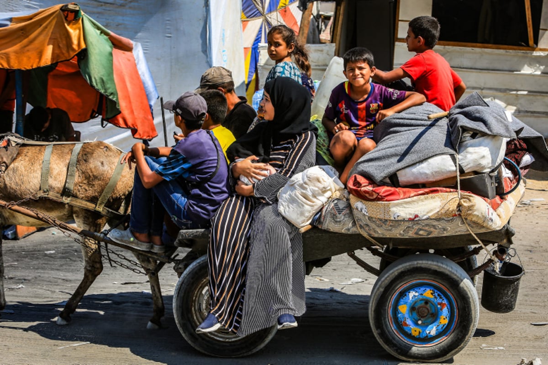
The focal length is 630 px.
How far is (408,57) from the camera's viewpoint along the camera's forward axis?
11.4 m

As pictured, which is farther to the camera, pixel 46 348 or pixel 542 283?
pixel 542 283

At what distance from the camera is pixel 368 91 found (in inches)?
180

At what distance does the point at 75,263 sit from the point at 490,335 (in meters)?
4.73

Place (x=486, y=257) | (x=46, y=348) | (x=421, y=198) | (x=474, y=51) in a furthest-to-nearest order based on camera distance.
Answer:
(x=474, y=51)
(x=486, y=257)
(x=46, y=348)
(x=421, y=198)

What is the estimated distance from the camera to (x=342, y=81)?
19.5 feet

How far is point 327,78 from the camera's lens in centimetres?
598

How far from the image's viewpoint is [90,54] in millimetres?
6082

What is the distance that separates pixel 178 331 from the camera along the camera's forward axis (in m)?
5.03

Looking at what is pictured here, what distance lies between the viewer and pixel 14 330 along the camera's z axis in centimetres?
508

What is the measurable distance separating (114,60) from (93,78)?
17.8 inches

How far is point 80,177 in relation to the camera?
536 cm

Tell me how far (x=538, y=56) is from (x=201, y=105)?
28.5ft

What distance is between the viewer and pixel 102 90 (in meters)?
6.16

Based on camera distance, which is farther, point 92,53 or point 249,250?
point 92,53

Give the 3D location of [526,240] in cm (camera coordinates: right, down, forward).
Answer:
(320, 74, 791)

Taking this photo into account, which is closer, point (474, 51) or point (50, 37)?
point (50, 37)

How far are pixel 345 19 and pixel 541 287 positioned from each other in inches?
361

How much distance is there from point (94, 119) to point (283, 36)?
642cm

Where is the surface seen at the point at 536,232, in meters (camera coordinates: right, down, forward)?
(3.46, 0.65, 8.23)

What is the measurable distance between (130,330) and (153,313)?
1.13ft

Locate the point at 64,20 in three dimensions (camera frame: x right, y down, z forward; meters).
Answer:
(-2.03, -1.57, 6.05)

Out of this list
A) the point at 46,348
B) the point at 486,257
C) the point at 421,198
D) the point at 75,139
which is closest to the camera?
the point at 421,198
